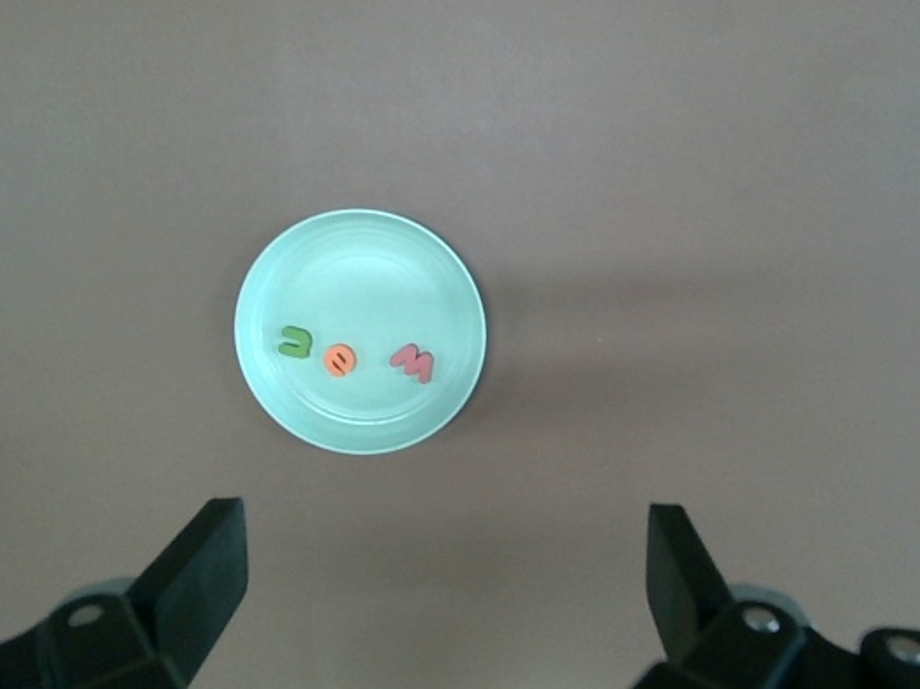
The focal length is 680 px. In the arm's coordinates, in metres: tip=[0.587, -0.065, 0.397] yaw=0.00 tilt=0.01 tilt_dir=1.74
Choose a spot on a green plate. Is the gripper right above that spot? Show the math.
Green plate: at (360, 266)
Going straight down, the gripper lands at: (480, 297)
Error right in the image ≈ -0.097 m
Error up in the image ≈ 0.023 m
Image right, in the arm's axes = (cos(yaw), sin(yaw)) = (cos(0.00), sin(0.00)) = (1.000, 0.000)
Image up, in the arm's axes = (-sin(yaw), cos(yaw)) = (0.000, 1.000)
Move = error right * image right + error up * image up = -0.097 * (1.000, 0.000) + 0.023 * (0.000, 1.000) = (-0.097, 0.023) m
Goal = tip + move = (0.587, -0.065) + (-0.097, 0.023) = (0.490, -0.042) m
Distance to move = sqrt((-0.097)^2 + 0.023^2) = 0.100 m
Lined up (within 0.02 m)? 0.100 >= 0.02, so no
